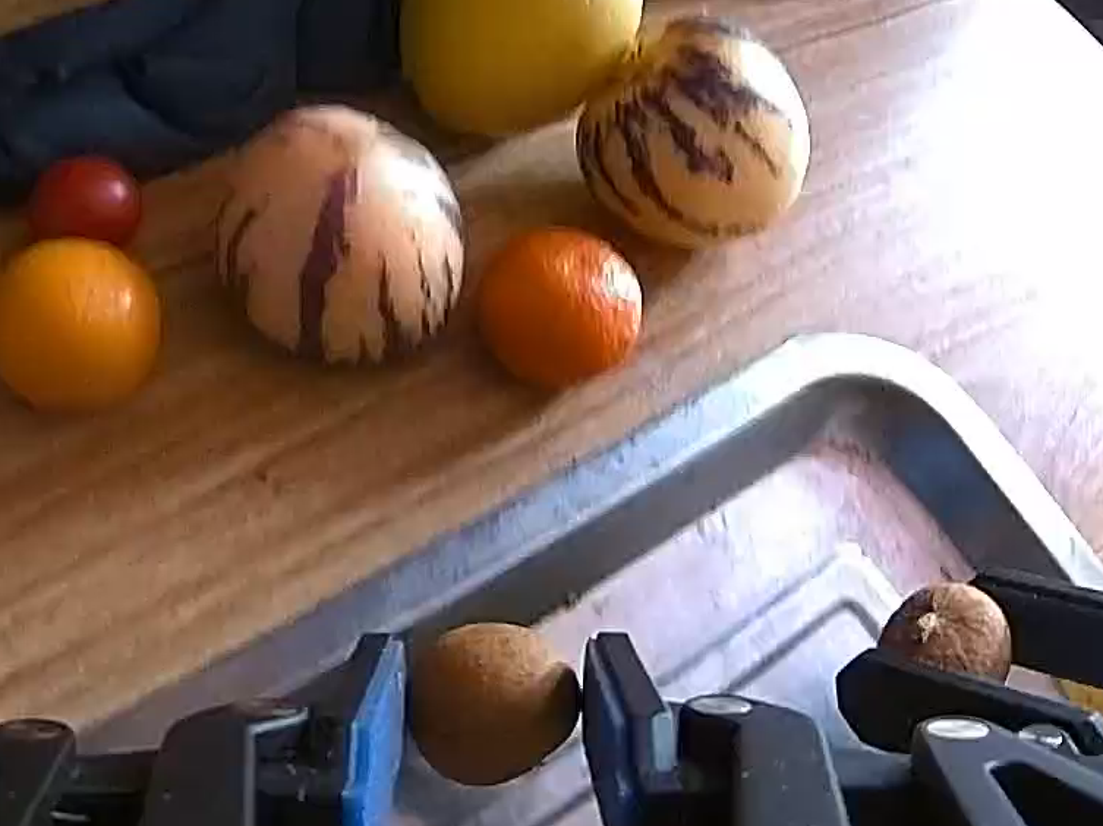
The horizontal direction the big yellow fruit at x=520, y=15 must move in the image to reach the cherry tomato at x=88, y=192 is left.
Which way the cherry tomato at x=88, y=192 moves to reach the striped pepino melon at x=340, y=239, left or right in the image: right.
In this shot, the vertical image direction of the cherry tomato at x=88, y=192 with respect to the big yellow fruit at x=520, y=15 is down.
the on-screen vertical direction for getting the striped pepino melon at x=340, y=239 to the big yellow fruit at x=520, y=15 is up
